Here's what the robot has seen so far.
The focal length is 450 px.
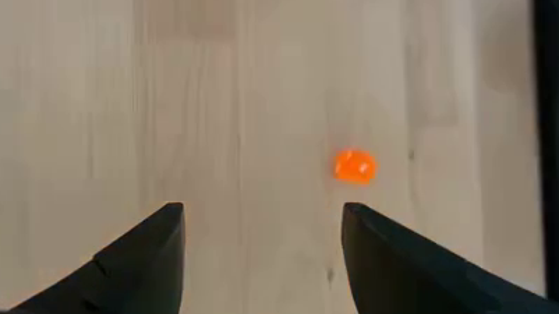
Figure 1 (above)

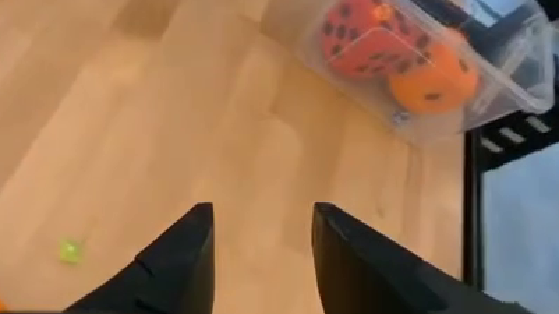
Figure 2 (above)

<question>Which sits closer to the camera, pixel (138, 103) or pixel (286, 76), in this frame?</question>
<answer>pixel (138, 103)</answer>
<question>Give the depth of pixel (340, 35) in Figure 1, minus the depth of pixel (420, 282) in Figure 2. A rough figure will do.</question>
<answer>0.18 m</answer>
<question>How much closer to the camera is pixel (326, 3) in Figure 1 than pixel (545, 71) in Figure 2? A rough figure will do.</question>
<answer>0.27 m</answer>
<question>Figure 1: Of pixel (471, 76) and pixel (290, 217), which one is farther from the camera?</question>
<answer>pixel (471, 76)</answer>
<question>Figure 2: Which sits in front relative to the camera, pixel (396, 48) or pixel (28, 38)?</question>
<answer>pixel (28, 38)</answer>
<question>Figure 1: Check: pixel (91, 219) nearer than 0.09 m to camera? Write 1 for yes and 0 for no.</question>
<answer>0</answer>
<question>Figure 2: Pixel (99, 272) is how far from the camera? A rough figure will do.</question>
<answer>around 0.34 m</answer>
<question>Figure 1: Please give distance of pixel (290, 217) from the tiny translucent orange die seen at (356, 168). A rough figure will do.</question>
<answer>around 0.05 m</answer>
